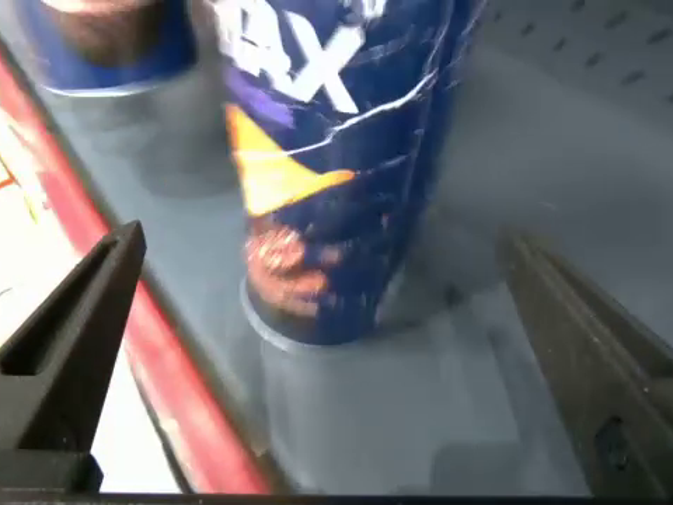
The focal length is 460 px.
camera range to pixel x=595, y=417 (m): 0.088
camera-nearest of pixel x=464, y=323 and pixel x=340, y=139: pixel x=340, y=139
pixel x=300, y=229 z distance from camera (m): 0.139
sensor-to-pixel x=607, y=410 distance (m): 0.084
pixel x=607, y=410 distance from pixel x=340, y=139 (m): 0.078
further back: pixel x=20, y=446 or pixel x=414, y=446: pixel x=414, y=446
